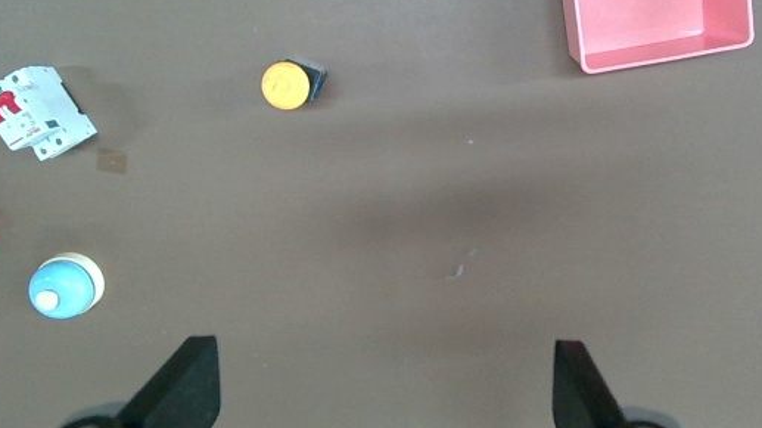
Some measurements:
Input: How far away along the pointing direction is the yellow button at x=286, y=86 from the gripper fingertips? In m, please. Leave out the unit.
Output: 0.313
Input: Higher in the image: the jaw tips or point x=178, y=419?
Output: the jaw tips
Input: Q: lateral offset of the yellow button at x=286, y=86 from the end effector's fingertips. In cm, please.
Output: left 10.3
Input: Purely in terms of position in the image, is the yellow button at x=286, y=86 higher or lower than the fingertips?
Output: higher
